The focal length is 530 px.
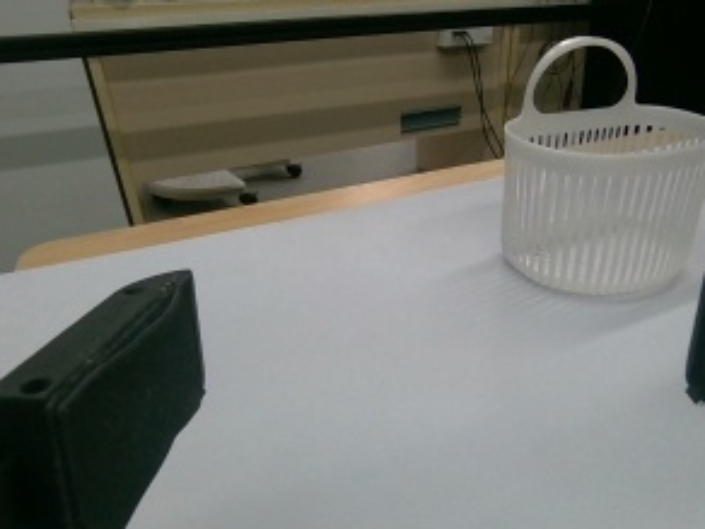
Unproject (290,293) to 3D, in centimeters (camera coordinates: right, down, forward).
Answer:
(-3.9, 1.9, 34.2)

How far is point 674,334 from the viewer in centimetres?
28.0

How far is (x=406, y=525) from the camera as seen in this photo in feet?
0.643

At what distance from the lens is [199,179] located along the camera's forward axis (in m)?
1.917

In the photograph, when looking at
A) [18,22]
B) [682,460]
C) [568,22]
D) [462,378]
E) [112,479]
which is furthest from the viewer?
[568,22]

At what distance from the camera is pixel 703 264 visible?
0.342 m

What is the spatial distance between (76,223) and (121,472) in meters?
1.421

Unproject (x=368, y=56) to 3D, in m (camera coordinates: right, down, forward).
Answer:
(0.045, -0.573, 1.436)

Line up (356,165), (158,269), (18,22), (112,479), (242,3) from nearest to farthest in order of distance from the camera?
(112,479) < (158,269) < (18,22) < (242,3) < (356,165)

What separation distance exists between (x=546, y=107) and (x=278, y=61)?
2.994ft

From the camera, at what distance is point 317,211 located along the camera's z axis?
503 millimetres

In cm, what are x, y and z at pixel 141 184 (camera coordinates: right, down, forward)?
(-54.4, -20.7, 139.2)

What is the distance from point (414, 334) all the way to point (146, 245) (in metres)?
0.268

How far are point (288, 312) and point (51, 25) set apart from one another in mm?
1117

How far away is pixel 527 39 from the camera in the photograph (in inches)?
61.76

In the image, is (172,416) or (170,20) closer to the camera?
(172,416)

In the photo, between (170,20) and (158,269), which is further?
(170,20)

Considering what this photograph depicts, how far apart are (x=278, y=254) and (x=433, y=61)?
129.8 cm

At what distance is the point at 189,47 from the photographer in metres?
1.009

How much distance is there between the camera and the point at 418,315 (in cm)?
31.3

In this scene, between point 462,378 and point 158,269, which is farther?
point 158,269

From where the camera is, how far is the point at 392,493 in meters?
0.208

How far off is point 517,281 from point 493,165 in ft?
0.924
